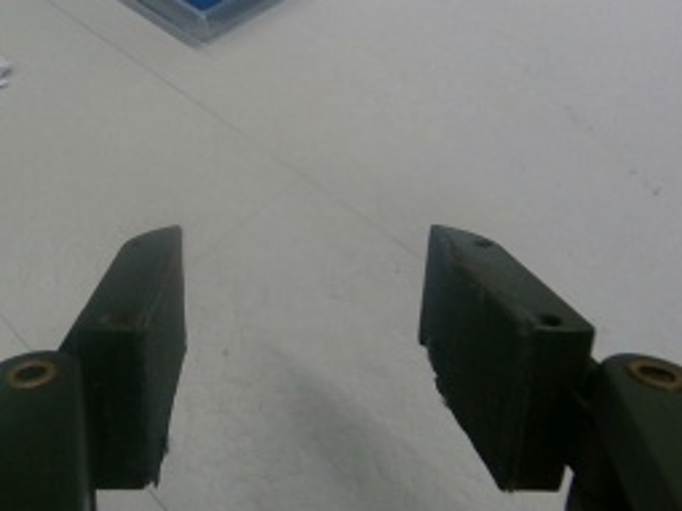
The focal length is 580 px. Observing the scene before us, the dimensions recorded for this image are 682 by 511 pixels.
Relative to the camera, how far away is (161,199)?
6.67 inches

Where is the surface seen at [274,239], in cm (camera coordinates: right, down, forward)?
(-2.0, -0.5, 16.7)

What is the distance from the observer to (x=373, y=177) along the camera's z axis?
184 mm

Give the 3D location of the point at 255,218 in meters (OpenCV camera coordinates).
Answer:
(-0.026, -0.011, 0.170)

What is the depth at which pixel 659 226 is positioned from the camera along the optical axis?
0.615 ft

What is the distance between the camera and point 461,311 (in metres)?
0.09

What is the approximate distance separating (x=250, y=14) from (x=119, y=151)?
84mm

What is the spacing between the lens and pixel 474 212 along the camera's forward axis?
0.18 m

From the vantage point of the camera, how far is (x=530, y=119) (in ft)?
0.68

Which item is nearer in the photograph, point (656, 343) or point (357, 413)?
point (357, 413)

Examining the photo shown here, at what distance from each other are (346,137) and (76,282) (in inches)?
3.81

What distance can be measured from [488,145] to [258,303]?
9.6cm

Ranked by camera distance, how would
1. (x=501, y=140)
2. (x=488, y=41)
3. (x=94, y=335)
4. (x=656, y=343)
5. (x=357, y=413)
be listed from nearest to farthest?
(x=94, y=335), (x=357, y=413), (x=656, y=343), (x=501, y=140), (x=488, y=41)

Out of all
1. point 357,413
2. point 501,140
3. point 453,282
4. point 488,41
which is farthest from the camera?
point 488,41

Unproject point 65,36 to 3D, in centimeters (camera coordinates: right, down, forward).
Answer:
(-10.6, -8.5, 20.8)

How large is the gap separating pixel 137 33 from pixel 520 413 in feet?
0.65

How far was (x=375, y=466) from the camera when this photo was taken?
0.443 ft

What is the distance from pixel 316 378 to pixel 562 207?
3.75 inches

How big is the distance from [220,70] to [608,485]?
179mm

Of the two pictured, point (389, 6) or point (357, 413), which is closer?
point (357, 413)

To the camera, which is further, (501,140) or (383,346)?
(501,140)

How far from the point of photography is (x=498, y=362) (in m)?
0.08

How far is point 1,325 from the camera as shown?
0.14 meters
